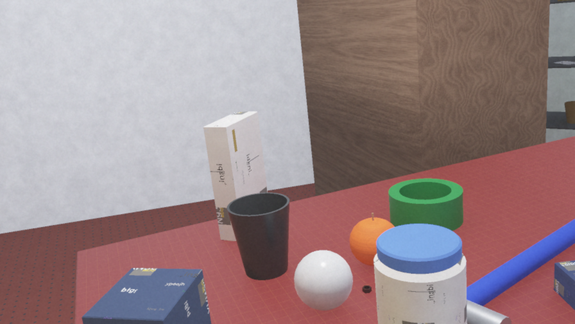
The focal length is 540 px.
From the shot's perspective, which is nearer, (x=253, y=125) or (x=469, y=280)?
(x=469, y=280)

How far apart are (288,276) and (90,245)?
2.275 metres

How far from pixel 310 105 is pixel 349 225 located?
4.622 ft

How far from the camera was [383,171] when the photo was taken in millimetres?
1718

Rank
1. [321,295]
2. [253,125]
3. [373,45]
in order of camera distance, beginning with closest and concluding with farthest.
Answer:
[321,295]
[253,125]
[373,45]

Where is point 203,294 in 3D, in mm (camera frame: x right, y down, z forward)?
(-74, 118, 482)

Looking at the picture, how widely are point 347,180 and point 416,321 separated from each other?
1.536 metres

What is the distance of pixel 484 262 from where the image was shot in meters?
0.684

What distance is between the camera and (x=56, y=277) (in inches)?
95.44

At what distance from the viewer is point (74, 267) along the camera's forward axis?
2.507 m

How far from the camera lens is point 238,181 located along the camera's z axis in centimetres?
80.4

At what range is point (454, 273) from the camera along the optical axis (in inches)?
18.25

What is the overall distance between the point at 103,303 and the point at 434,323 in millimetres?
278

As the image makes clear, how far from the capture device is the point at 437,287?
0.458 m

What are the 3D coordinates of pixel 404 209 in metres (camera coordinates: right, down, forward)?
(0.169, 0.069, 0.781)

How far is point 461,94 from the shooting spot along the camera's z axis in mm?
1486

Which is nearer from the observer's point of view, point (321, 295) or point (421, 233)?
point (421, 233)

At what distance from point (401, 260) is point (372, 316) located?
0.161 m

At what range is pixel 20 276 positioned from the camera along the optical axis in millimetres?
2476

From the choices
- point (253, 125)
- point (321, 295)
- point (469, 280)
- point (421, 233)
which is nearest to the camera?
point (421, 233)

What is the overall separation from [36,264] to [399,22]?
6.745ft

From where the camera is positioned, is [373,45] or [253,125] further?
[373,45]

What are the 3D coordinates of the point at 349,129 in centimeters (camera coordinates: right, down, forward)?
(21.6, -11.3, 189.8)
